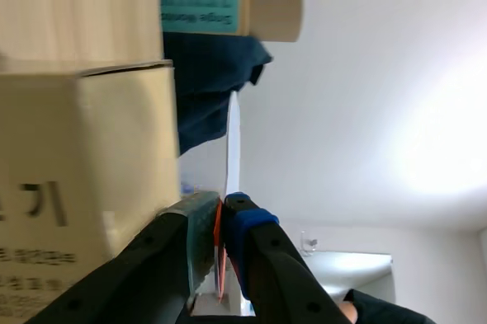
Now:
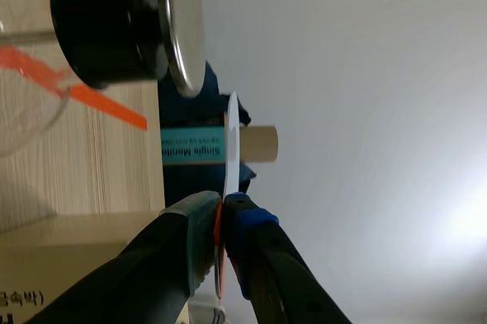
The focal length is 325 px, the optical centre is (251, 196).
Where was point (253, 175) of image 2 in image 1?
[269, 58]
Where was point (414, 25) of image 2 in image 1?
out of view
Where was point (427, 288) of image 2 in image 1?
[429, 204]
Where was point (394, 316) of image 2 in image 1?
[392, 227]
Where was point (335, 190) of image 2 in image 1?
[356, 91]
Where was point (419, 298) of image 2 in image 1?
[420, 212]
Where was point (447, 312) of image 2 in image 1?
[444, 227]
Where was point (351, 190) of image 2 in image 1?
[373, 93]
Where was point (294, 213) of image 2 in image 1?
[307, 115]
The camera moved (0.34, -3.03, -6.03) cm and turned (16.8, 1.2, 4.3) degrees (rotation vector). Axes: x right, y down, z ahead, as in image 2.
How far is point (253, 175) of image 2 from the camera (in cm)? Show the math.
Match in image 1: (269, 58)
Lens distortion: small
Without the rotation = (269, 58) rotated by (-16.8, -1.2, -4.3) degrees = (255, 160)
Disparity in y = 160 − 175 = -15 px
Pixels from centre = 160 − 196 = -36 px
Depth = (focal length × move down − pixels from centre × move ahead) / disparity = (325 × (-3.03) − (-36) × (-6.03)) / (-15) = (-984.75 − 217.08) / (-15) = -1201.83 / (-15) = 80.1 cm
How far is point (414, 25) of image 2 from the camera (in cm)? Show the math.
Match in image 1: out of view, so can't triangulate
Depth ≈ 95.2 cm
